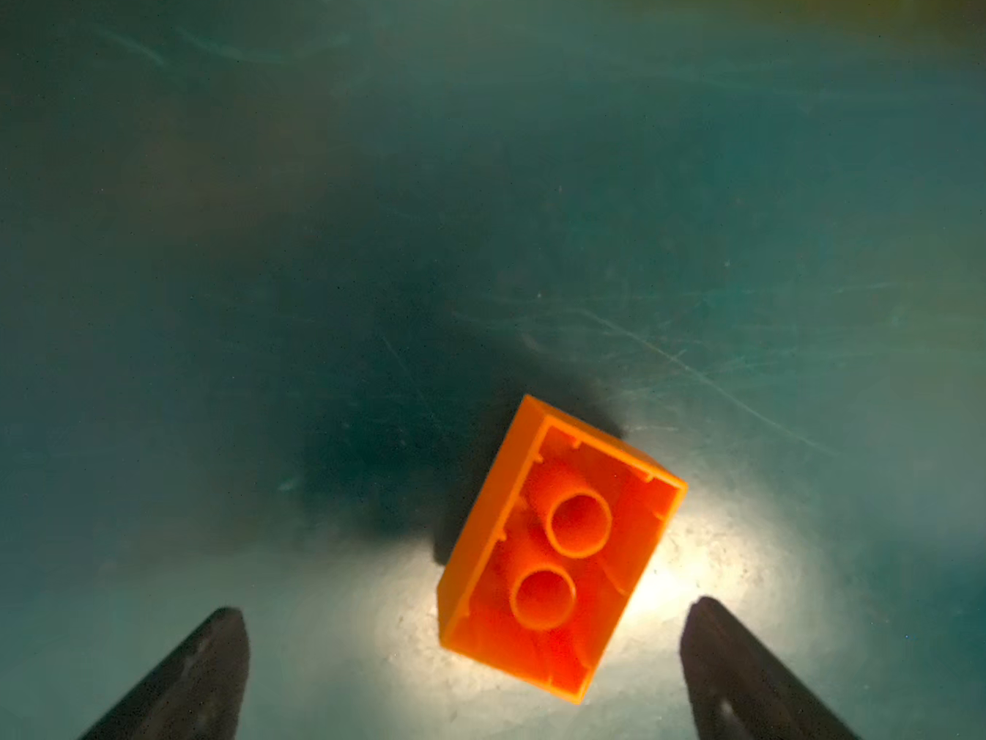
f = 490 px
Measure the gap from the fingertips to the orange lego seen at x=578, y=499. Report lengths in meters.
0.035 meters.

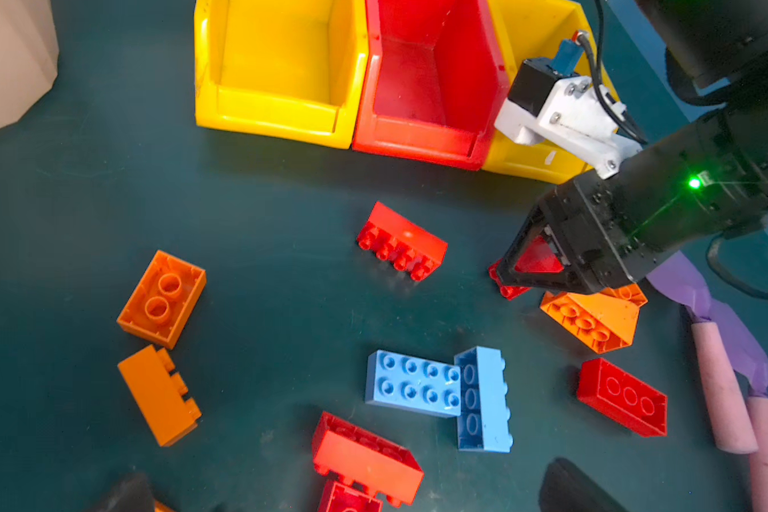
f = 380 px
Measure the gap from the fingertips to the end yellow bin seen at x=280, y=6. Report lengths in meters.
0.405 meters.

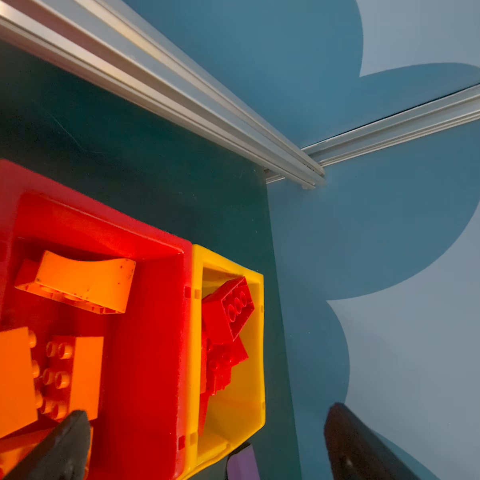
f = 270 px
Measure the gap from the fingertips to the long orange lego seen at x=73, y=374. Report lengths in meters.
0.097 meters.

